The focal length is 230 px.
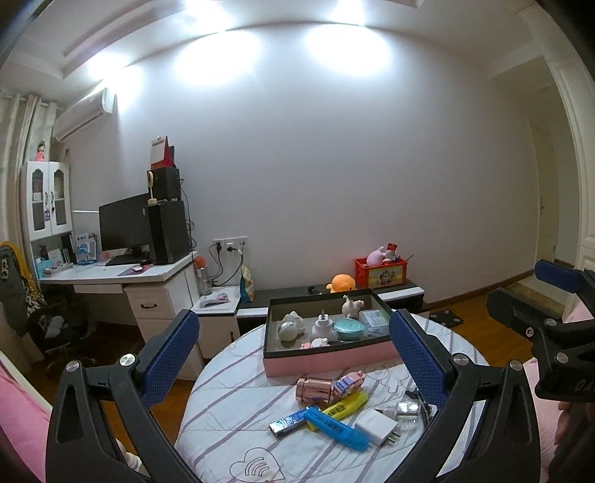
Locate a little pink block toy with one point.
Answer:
(316, 342)

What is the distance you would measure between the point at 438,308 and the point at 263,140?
1946 mm

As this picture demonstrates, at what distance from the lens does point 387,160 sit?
1460mm

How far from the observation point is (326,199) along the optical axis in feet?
4.90

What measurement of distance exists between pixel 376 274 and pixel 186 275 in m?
1.18

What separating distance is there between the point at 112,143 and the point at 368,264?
2.22 meters

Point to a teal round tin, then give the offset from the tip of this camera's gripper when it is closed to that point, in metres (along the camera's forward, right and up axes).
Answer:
(349, 329), offset (0.311, 0.119, -0.141)

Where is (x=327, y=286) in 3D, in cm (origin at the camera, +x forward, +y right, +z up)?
(141.2, 22.2, -26.1)

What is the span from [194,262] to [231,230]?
330 millimetres

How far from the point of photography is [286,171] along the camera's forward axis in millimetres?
1449

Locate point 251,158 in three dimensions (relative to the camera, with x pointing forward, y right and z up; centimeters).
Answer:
(142.4, -26.3, 56.8)

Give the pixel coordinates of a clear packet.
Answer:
(374,318)

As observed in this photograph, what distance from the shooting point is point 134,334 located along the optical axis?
5.284 ft

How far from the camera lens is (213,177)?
143.5cm

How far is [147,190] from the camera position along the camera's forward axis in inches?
56.25

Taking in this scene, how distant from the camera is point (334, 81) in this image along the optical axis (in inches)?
52.60

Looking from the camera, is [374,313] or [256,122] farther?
[256,122]

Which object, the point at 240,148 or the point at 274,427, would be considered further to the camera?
the point at 240,148

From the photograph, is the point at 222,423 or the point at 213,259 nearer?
the point at 222,423

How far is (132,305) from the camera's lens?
1.02m

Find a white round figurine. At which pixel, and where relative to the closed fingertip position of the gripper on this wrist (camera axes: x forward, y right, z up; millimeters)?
[287,330], offset (329, -8, -145)
